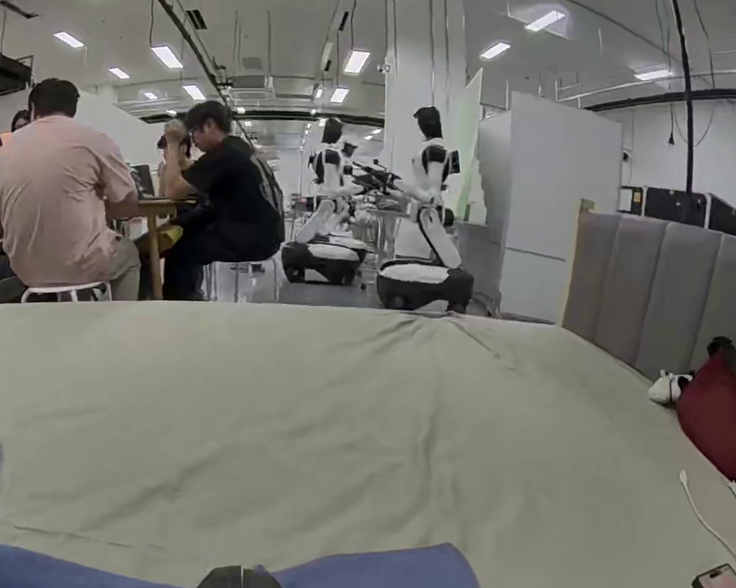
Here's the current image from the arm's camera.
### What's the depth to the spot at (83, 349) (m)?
0.53 meters, roughly.

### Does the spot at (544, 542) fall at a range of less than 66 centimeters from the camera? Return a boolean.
True

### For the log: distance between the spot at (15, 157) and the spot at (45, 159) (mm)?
133 millimeters

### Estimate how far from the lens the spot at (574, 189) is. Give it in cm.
The depth is 300 centimeters.

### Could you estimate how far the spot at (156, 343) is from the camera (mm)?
Approximately 589 millimeters.

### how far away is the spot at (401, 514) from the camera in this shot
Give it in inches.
Roughly 12 inches from the viewpoint.

